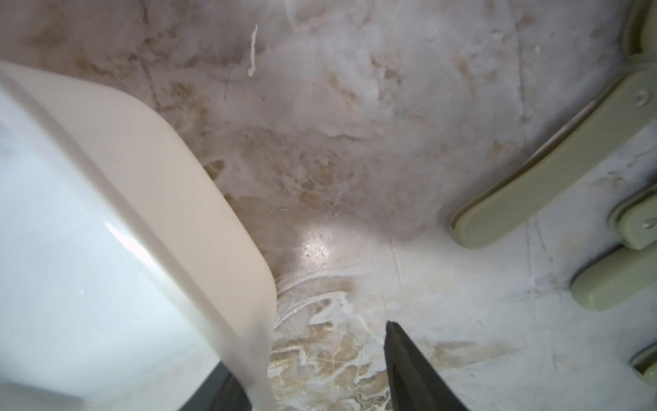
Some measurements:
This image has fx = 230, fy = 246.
Please report the distance between the lens and the surface at (434, 103). No need to be exact. Reply in plain English. Its depth is about 10 cm.
Please report the distance between the lens and the surface at (225, 38). No need to be exact. Reply in plain English. I'd say 9 cm.
Looking at this photo, is the surface at (592, 188) farther from the camera than the surface at (434, 372)? Yes or no? yes
